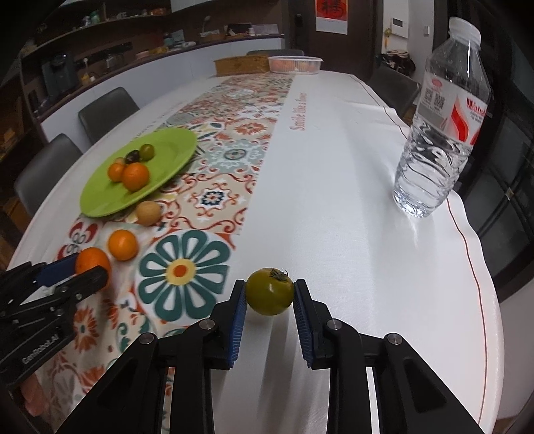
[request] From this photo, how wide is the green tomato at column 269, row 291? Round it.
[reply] That'd be about 3 cm.
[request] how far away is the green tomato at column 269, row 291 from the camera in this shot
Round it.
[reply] 11 cm, roughly.
